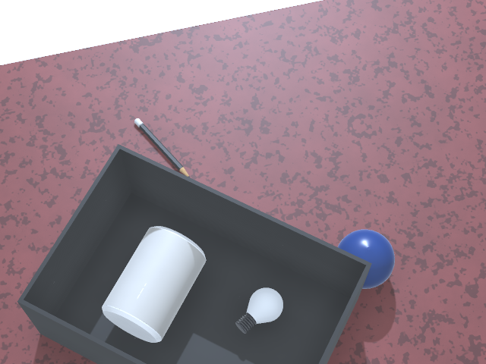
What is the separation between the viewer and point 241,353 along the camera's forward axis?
102.3 cm

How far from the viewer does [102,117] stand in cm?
115.1

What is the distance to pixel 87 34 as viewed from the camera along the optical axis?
2.25 m

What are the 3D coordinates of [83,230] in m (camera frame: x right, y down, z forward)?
(-0.173, 0.053, 1.005)

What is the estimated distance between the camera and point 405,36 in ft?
3.95

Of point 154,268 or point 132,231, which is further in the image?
point 132,231

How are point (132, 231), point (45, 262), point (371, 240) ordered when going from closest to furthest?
point (45, 262)
point (371, 240)
point (132, 231)

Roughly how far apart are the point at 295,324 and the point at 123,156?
269mm

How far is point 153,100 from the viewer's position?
1.16 m

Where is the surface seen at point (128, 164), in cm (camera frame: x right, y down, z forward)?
(-12.7, -2.0, 102.5)

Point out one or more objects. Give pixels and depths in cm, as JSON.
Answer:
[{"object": "pencil", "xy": [160, 146], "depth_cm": 112.6}, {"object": "can", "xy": [154, 283], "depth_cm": 97.9}]

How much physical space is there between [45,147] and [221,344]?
33.0 cm

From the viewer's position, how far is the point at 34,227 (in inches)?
42.83

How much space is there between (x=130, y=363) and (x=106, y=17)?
58.98 inches

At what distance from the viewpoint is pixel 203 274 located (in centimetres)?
106.1

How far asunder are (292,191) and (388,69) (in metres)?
0.21

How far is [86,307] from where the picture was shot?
1.04 m

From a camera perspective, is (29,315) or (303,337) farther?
(303,337)
